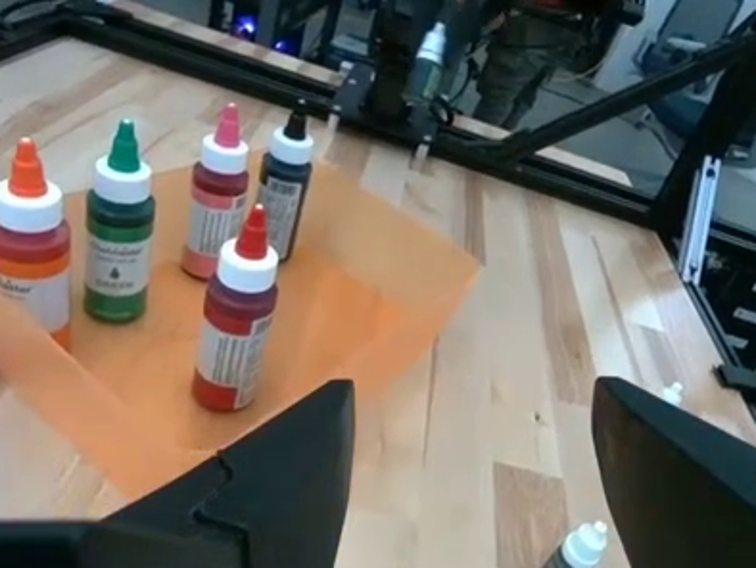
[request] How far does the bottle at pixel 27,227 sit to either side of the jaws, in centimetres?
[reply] left 19.1 centimetres
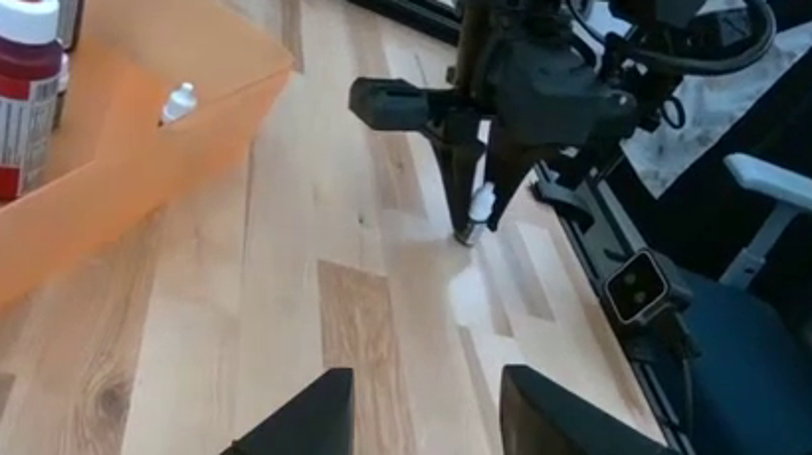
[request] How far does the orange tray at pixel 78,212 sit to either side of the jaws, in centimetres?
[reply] left 13.5 centimetres
